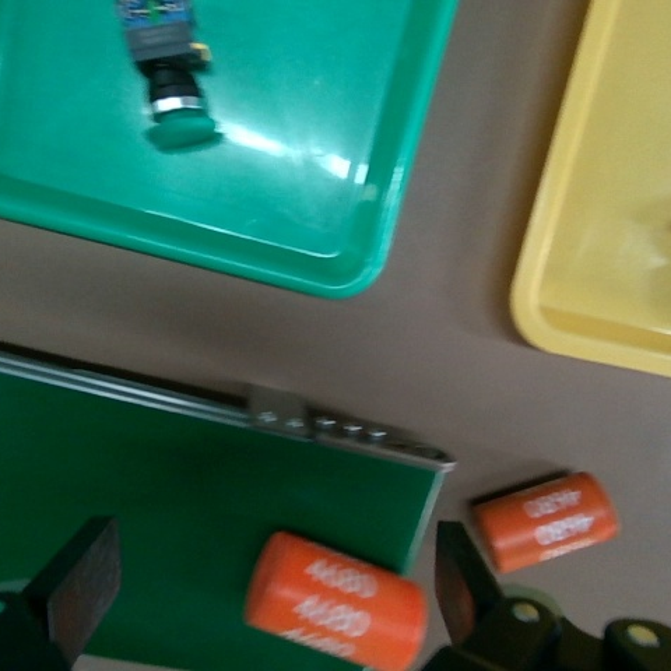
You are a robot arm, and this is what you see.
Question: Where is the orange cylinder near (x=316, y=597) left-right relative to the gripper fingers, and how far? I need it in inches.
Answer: Right by 0.4 inches.

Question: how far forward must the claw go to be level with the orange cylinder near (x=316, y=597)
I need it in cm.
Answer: 10.4 centimeters.

